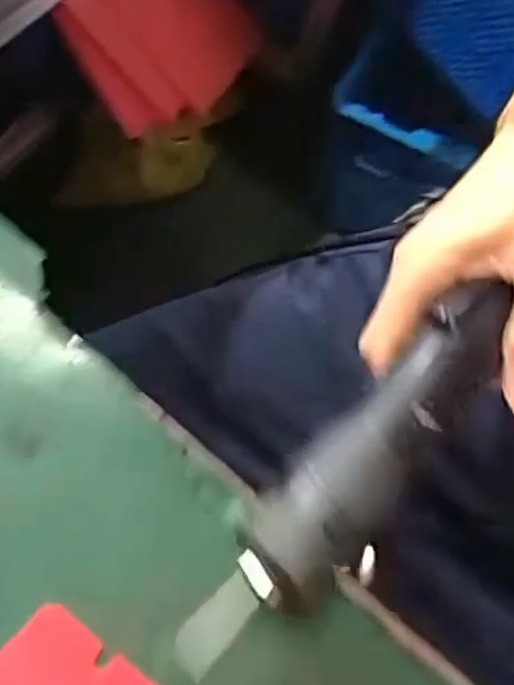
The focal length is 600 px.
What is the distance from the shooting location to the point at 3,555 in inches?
8.87

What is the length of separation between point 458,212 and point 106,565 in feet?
0.71

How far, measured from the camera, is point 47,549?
0.760ft

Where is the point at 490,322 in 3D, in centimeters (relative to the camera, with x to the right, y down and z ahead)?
(9.5, -0.9, 27.2)

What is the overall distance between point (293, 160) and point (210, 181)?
16.4 cm

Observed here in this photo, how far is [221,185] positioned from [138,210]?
0.17 meters

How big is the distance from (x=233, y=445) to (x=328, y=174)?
0.85 m

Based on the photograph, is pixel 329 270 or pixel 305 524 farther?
pixel 329 270

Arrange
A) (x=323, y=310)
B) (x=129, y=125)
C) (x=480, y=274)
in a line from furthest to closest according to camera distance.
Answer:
(x=129, y=125) → (x=323, y=310) → (x=480, y=274)

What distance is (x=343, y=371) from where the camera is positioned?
47.0 cm

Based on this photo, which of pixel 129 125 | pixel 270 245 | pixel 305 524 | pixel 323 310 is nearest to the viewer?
pixel 305 524

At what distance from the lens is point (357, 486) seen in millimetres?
230

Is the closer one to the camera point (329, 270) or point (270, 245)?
point (329, 270)

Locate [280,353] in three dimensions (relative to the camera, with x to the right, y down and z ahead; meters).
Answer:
(0.015, 0.007, 0.475)

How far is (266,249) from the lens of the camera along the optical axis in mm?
1265

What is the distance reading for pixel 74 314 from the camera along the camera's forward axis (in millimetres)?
1180

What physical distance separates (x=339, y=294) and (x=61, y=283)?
808mm

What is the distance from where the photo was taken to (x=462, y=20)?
830 mm

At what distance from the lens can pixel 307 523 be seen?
0.22 metres

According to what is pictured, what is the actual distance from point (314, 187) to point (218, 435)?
844 mm

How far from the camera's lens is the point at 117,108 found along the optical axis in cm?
92.7

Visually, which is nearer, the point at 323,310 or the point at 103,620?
the point at 103,620

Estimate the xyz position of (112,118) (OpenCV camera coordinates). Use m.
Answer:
(-0.236, -0.366, 0.941)
